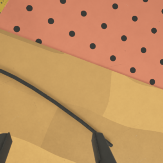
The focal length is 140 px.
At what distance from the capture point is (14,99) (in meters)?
0.151

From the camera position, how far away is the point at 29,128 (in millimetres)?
152

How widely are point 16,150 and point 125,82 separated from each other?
0.154 metres

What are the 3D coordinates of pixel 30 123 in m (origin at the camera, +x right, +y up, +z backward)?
(-0.060, -0.049, -0.153)

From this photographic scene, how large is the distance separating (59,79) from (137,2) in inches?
5.53

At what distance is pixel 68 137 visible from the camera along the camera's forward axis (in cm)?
16.1

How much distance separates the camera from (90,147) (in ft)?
0.543

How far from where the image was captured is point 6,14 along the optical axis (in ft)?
0.513

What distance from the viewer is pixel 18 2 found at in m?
0.160

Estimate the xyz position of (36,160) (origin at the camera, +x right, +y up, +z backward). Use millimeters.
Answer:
(-52, -92, -152)

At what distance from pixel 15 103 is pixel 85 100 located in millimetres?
82

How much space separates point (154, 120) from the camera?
7.27 inches

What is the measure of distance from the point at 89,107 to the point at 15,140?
94 mm

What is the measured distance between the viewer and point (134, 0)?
19.1 centimetres

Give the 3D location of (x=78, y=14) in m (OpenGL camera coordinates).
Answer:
(-0.005, 0.082, -0.174)

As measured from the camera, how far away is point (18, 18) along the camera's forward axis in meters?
0.159
